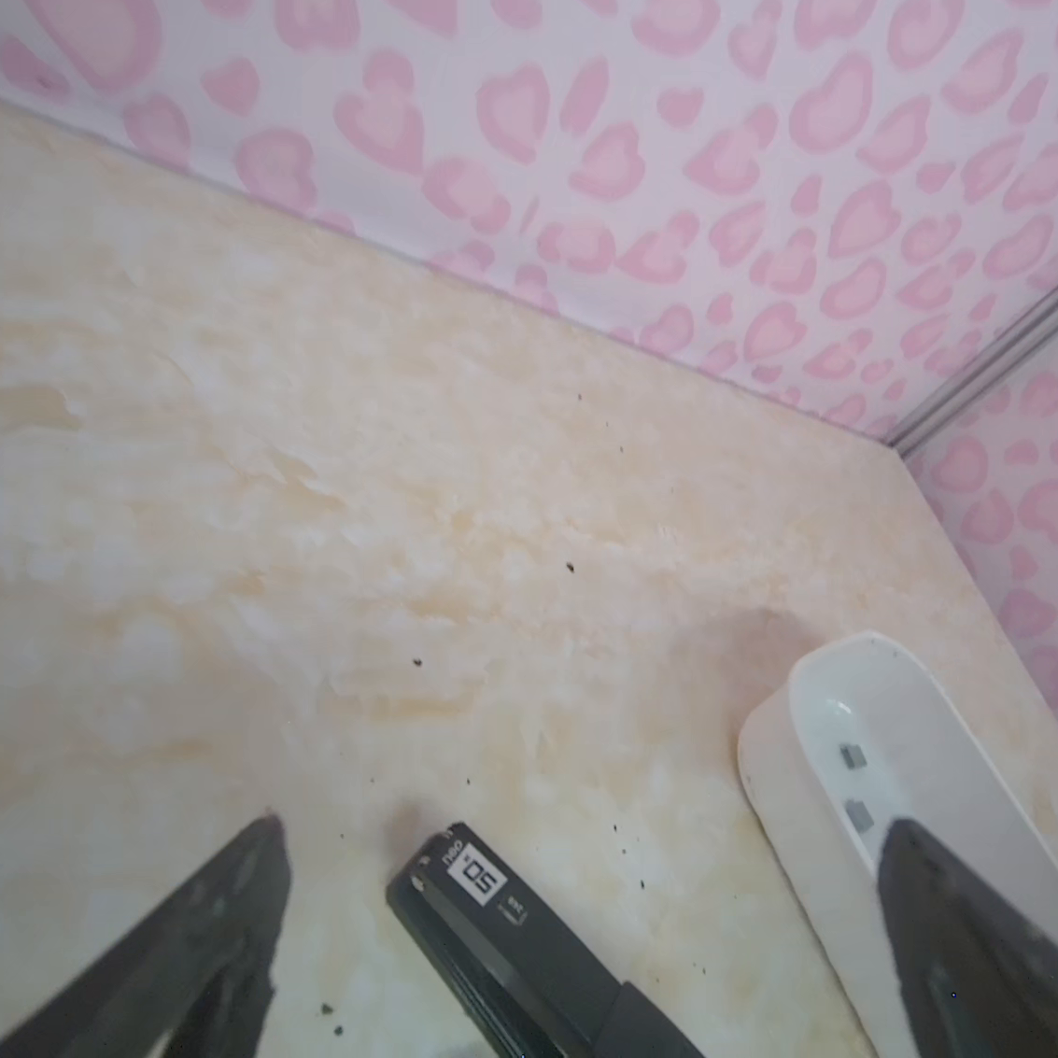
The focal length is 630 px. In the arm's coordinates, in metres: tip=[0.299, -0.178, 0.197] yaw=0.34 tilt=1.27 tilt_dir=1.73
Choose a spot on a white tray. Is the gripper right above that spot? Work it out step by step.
White tray: pixel (772, 762)
Spot straight below the gripper: (284, 1016)
Gap right in the picture: about 0.215 m
Gap up in the picture: about 0.106 m
Picture right, in the arm's axes = (cos(yaw), sin(yaw)) = (cos(0.34), sin(0.34)) = (0.943, 0.333)
Picture up, in the arm's axes = (-sin(yaw), cos(yaw)) = (-0.333, 0.943)
Move = gap right * picture right + gap up * picture up = 0.215 * (0.943, 0.333) + 0.106 * (-0.333, 0.943) = (0.167, 0.172) m
New position = tip + move = (0.299, -0.178) + (0.167, 0.172) = (0.466, -0.006) m
Length of the move = sqrt(0.167^2 + 0.172^2) = 0.240 m
Lined up (within 0.02 m)? 0.240 >= 0.02, so no
